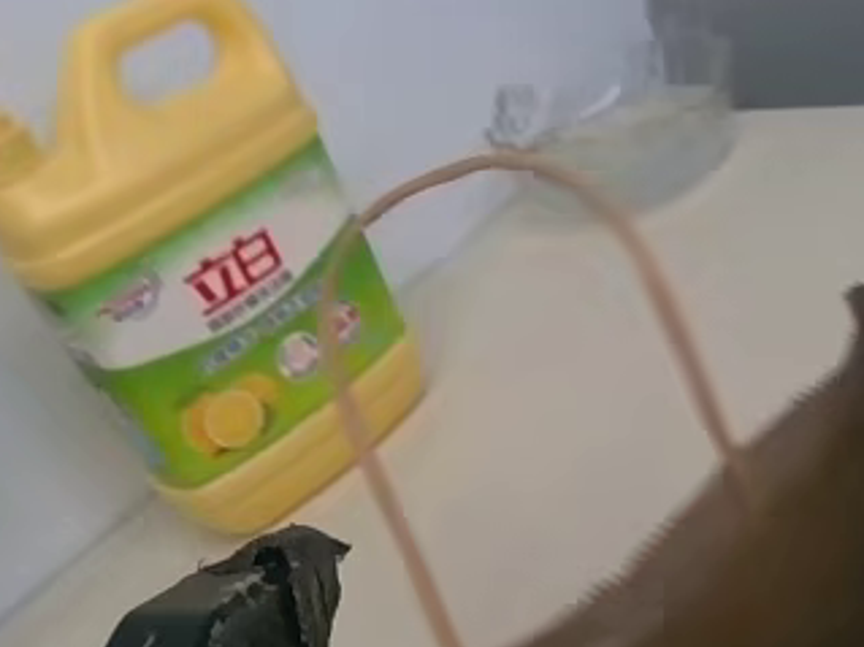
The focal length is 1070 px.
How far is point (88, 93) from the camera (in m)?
0.423
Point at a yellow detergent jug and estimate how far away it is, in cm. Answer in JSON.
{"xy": [171, 223], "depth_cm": 43.1}
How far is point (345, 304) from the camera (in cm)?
50.1
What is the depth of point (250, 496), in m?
0.493
